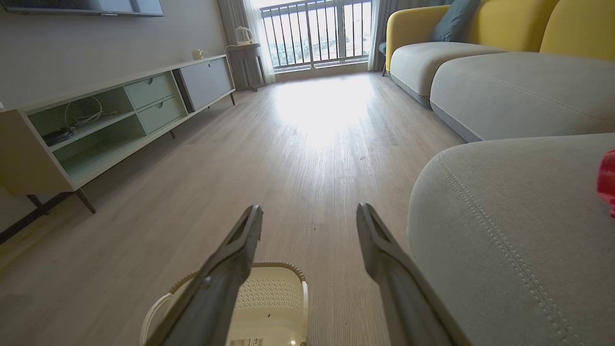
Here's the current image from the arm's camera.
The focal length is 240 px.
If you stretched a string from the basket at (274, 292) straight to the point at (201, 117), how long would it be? 7.4 feet.
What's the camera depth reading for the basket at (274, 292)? 1.6 feet.
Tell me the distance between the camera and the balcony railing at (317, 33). 10.6 feet.
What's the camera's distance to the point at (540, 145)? 1.2 feet.
